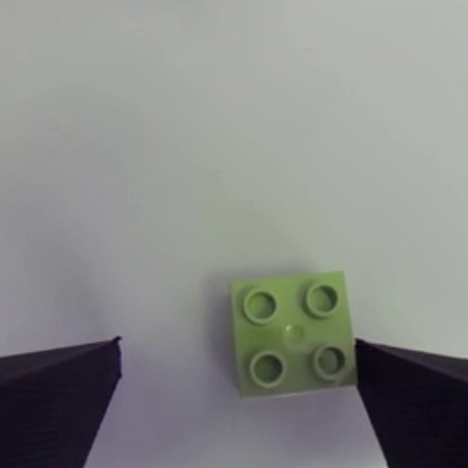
Would the light green brick go between two walls 20 mm apart? Reply YES or NO.
=> NO
What depth does the camera see the light green brick at (millimetres)? Leave out the unit.
=> 106
